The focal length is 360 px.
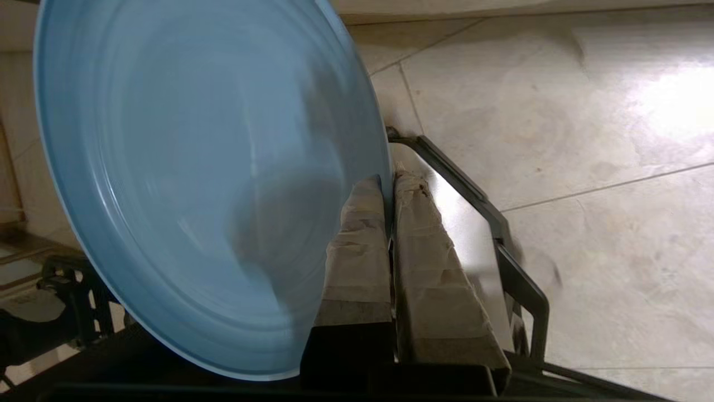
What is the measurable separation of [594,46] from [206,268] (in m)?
0.631

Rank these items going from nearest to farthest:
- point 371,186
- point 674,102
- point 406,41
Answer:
point 371,186
point 674,102
point 406,41

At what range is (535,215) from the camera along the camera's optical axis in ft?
2.144

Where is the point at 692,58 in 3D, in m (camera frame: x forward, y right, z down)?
(0.507, 0.468, -0.202)

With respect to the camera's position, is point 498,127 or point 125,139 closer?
point 125,139

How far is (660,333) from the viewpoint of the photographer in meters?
0.614

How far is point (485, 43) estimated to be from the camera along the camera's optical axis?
0.617 meters

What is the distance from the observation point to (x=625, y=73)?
1.783 feet

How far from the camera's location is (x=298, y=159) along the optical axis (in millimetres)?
175

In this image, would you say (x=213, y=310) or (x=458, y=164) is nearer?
(x=213, y=310)

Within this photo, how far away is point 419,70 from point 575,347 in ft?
1.988

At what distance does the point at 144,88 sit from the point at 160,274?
0.101m

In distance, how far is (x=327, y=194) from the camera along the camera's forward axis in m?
0.173

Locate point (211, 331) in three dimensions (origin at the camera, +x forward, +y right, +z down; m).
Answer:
(0.194, -0.081, 0.070)

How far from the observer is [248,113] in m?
0.176

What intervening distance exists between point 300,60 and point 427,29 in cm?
57.9

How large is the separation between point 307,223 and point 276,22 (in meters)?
0.092

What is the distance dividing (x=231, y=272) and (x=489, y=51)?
590mm

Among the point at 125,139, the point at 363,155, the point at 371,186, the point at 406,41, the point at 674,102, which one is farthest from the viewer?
the point at 406,41

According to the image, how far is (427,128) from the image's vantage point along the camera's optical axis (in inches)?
27.57

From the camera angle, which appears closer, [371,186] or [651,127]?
[371,186]

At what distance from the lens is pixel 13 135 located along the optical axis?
143.3 centimetres

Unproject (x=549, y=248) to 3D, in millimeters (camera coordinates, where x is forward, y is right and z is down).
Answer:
(658, 346, 86)
